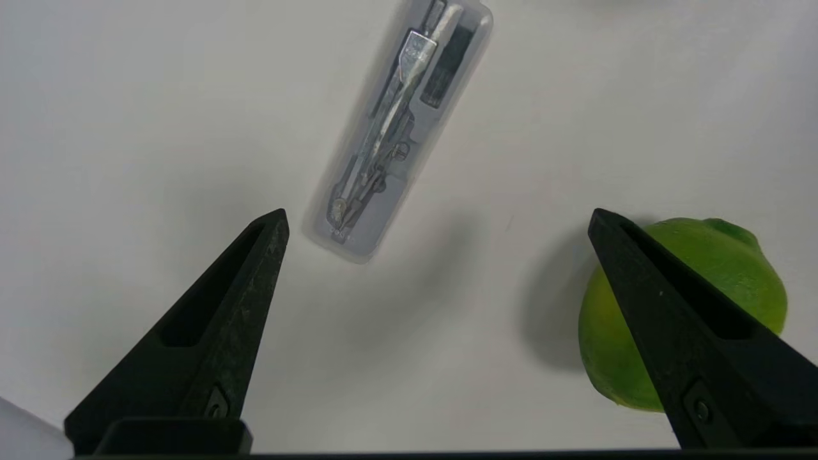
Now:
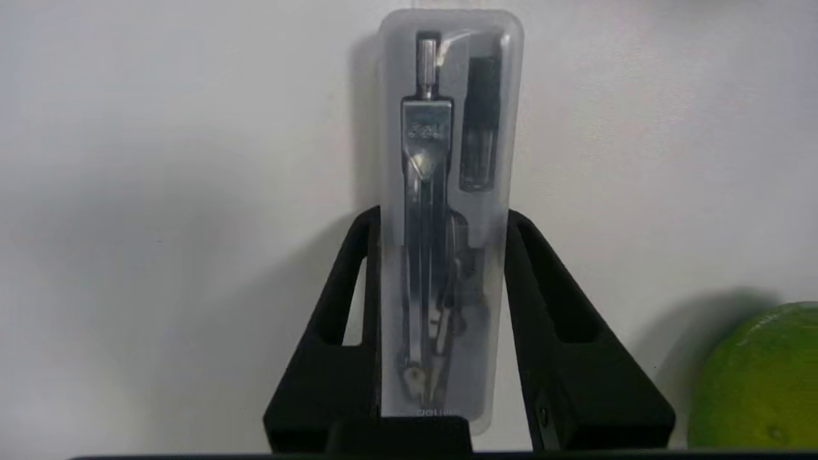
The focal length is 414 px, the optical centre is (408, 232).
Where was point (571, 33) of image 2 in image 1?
[527, 17]
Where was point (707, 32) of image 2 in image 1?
[622, 24]
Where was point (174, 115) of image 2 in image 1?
[276, 45]
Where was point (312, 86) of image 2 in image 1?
[358, 36]
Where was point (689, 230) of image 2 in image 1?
[605, 167]
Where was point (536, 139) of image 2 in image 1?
[497, 86]
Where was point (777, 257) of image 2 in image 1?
[674, 199]
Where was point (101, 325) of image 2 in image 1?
[210, 175]
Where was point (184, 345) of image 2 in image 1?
[256, 197]
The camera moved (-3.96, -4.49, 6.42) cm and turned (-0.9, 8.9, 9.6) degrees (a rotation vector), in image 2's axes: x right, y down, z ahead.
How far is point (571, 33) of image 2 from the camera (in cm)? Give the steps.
Match in image 1: (527, 17)
Lens distortion: small
Without the rotation = (527, 17) rotated by (0.9, -8.9, -9.6) degrees = (424, 3)
Shift in x = 424 − 571 = -147 px
Pixels from centre = 424 − 408 = 16 px
Depth = (focal length × move right − pixels from centre × move ahead) ÷ shift = (414 × (-3.96) − 16 × 6.42) ÷ (-147) = (-1639.44 − 102.72) ÷ (-147) = -1742.16 ÷ (-147) = 11.9 cm
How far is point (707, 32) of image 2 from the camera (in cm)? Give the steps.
Match in image 1: (622, 24)
Lens distortion: small
Without the rotation = (622, 24) rotated by (0.9, -8.9, -9.6) degrees = (512, 2)
Shift in x = 512 − 707 = -195 px
Pixels from centre = 512 − 408 = 104 px
Depth = (focal length × move right − pixels from centre × move ahead) ÷ shift = (414 × (-3.96) − 104 × 6.42) ÷ (-195) = (-1639.44 − 667.68) ÷ (-195) = -2307.12 ÷ (-195) = 11.8 cm
